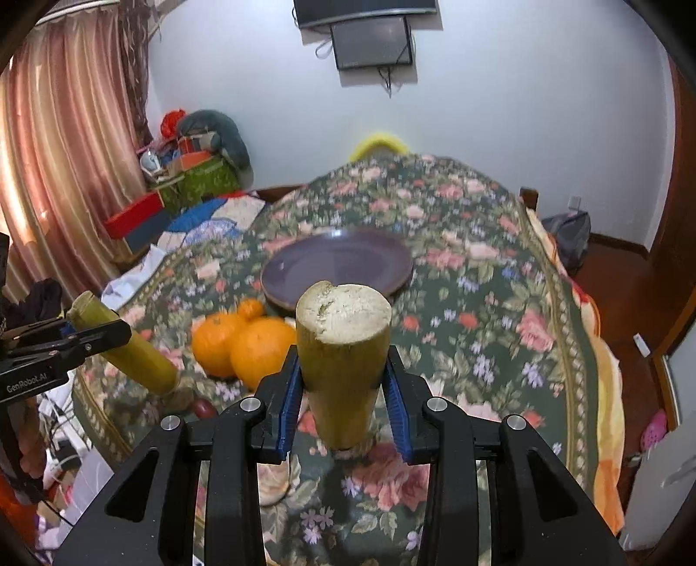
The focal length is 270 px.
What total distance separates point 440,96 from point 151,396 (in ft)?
5.156

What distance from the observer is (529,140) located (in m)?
1.029

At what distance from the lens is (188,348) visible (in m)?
0.267

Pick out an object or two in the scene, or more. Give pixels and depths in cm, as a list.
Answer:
- plate (337, 265): 35.8 cm
- cloth-covered table (478, 304): 27.7 cm

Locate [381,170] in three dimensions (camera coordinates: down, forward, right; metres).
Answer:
(-0.286, 0.608, 0.101)

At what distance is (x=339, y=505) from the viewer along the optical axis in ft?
0.446

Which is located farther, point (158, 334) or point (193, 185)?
point (193, 185)

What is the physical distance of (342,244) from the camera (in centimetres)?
39.7

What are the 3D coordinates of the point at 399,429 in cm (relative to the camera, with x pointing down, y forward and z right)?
(4.4, 7.6, 1.9)

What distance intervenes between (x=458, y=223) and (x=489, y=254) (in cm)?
9.9

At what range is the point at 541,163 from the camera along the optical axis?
1079 mm

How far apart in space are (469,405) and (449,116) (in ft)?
4.741

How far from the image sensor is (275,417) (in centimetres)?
7.3

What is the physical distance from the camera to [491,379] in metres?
0.208

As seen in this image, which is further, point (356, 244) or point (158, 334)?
point (356, 244)

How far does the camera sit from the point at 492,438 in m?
0.061

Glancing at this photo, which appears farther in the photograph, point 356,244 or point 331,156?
point 331,156

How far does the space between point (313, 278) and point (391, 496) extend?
10.37 inches
